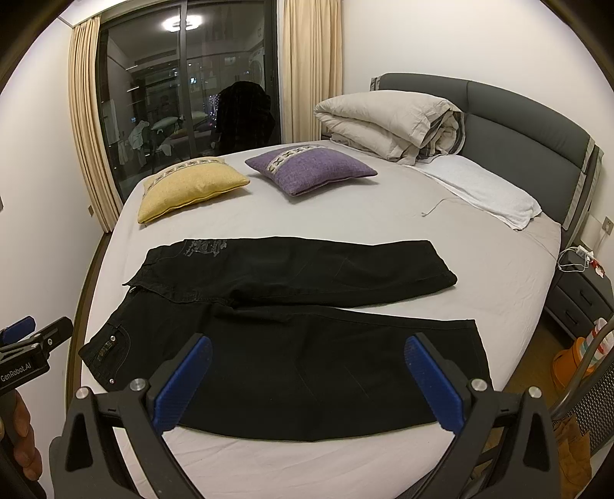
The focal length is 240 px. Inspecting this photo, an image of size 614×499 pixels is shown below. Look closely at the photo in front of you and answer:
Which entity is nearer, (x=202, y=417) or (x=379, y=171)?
(x=202, y=417)

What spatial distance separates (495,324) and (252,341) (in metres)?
0.48

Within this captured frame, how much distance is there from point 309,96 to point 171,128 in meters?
1.64

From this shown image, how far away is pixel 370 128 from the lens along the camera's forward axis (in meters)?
1.26

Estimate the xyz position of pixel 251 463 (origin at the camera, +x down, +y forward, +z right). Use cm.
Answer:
(25.0, 21.3, -6.7)

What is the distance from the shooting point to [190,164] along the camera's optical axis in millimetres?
783

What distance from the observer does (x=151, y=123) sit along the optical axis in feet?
6.47

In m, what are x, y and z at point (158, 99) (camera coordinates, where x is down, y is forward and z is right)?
(-1.913, 1.836, -1.706)

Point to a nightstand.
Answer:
[583, 292]

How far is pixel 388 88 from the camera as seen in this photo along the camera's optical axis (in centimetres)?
152.9

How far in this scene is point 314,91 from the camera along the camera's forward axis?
6.750ft

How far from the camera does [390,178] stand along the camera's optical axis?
1.01 meters

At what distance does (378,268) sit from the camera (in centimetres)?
47.1

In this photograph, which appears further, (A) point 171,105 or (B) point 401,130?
(A) point 171,105

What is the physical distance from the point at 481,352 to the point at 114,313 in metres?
0.69

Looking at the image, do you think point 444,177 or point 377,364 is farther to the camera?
point 444,177

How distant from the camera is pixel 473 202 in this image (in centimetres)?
85.6

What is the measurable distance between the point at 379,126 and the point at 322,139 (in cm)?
125.9
